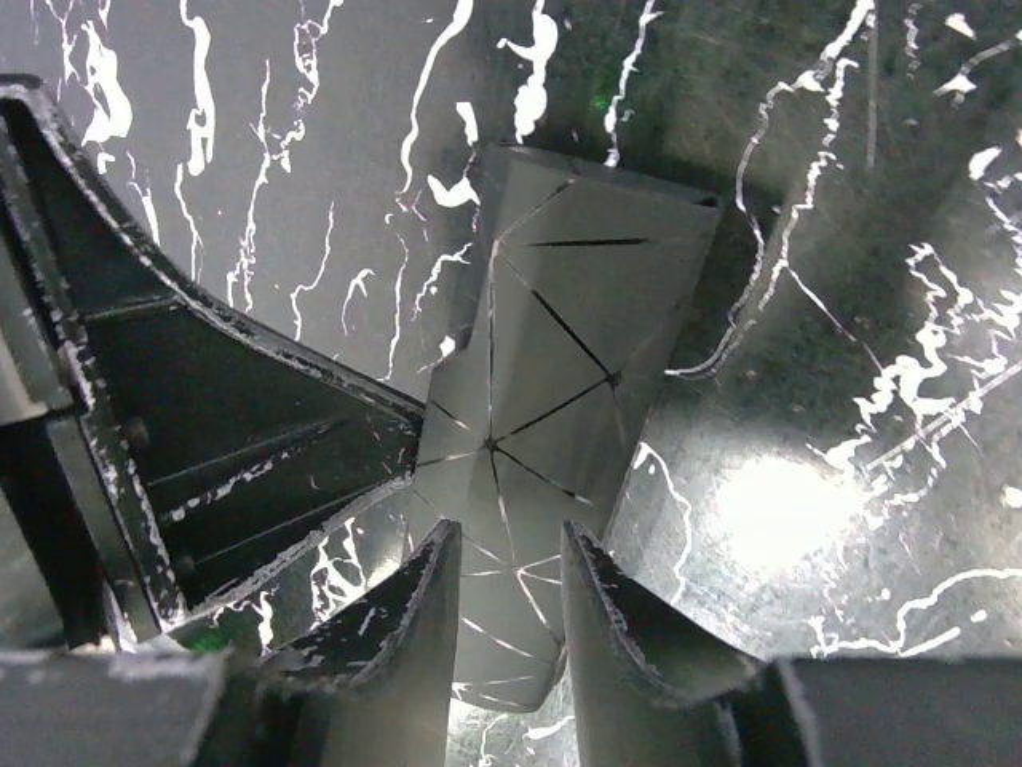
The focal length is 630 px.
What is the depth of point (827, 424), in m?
0.161
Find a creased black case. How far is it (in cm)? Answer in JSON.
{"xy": [567, 353], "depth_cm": 15.0}
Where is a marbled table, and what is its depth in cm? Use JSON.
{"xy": [863, 320], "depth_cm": 14.8}
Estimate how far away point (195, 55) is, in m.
0.211
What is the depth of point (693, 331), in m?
0.168
